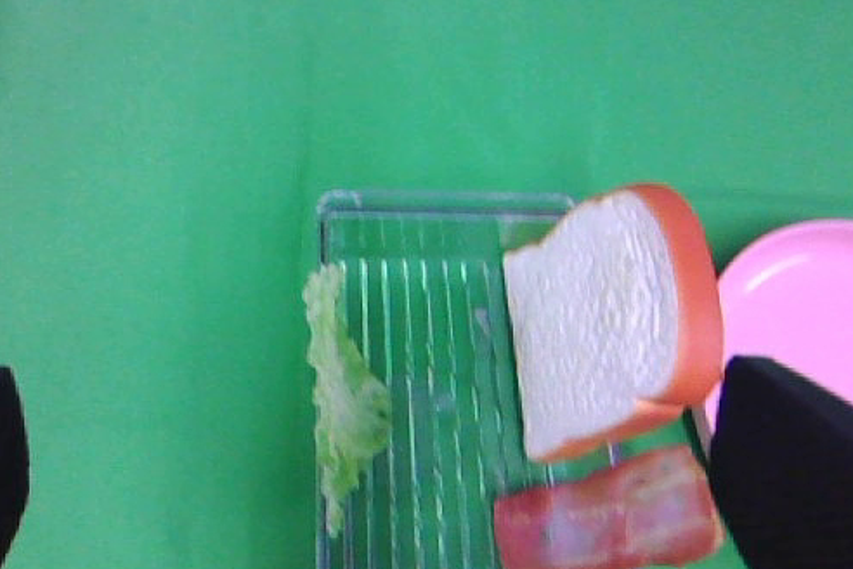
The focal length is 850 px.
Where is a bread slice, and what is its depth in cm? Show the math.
Position in the image: (612, 299)
Edges: (596, 198), (631, 434)
Size in the image = √((631 − 596)² + (434 − 198)²) = 239 px
Actual size ≈ 10.0 cm
Depth = focal length × actual size / size in the image = 850 × 10.0 / 239 = 35.6 cm
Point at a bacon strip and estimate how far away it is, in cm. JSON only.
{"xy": [640, 512], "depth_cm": 35.4}
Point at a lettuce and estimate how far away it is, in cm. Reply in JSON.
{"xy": [351, 398], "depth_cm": 41.8}
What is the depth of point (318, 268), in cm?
45.2
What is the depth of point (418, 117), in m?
0.505
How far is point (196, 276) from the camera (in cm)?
43.9
